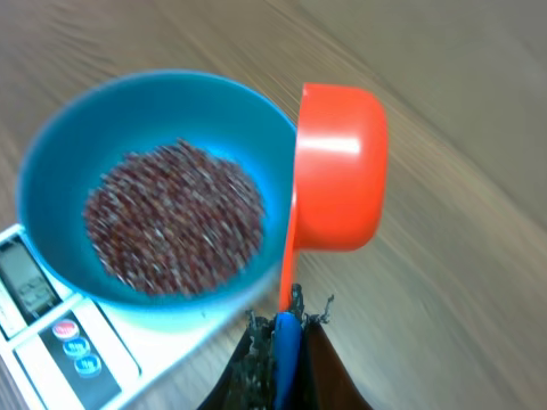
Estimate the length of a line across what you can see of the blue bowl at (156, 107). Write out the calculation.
Actual span ≈ 15.9 cm
Edges: (144, 309), (164, 71)
Apparent span = √((164 - 144)² + (309 - 71)²) = 239 px
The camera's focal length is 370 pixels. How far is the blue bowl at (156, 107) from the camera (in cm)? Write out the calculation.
Depth = focal length × actual span / apparent span = 370 × 15.9 / 239 = 24.6 cm
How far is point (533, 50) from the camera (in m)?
0.314
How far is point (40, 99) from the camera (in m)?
0.351
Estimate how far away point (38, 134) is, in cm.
33.2
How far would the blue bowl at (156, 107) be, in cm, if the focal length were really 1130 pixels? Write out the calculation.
Depth = focal length × actual span / apparent span = 1130 × 15.9 / 239 = 75.2 cm
